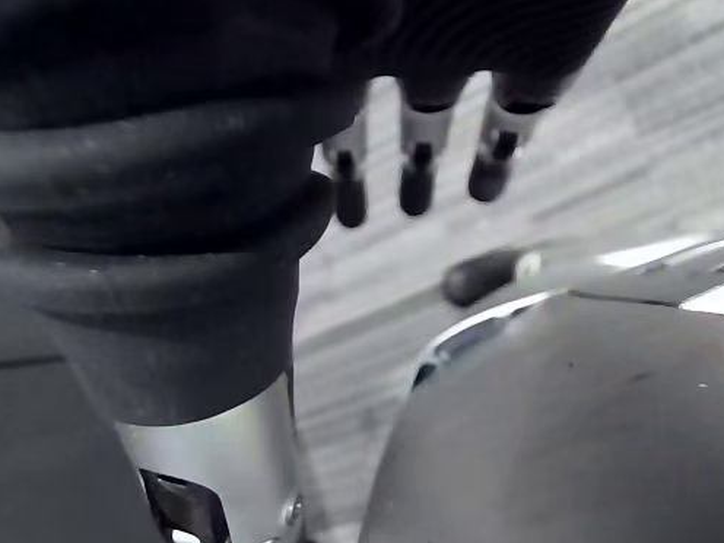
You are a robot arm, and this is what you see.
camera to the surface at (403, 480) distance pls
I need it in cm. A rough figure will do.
It's about 8 cm away.

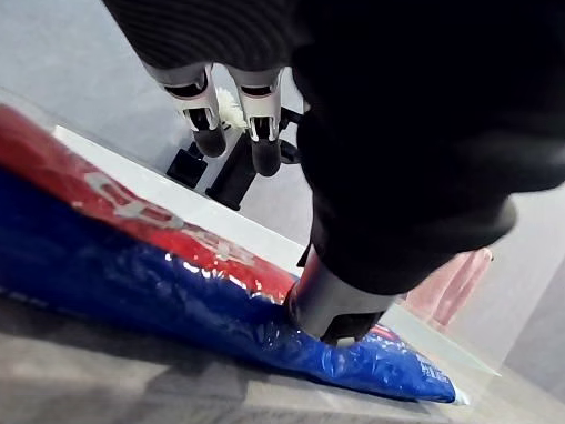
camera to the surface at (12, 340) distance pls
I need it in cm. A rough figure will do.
It's about 5 cm away.

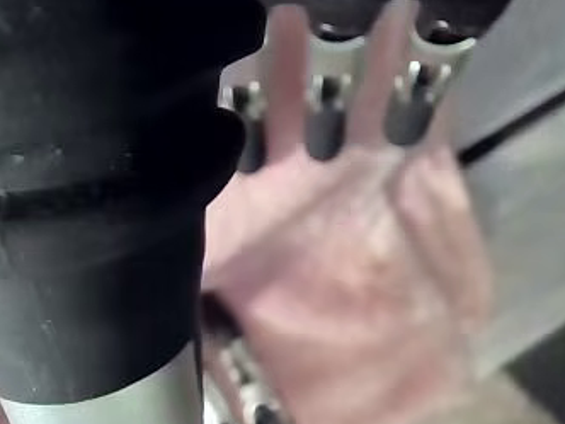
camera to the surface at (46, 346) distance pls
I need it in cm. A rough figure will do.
It's about 7 cm away.

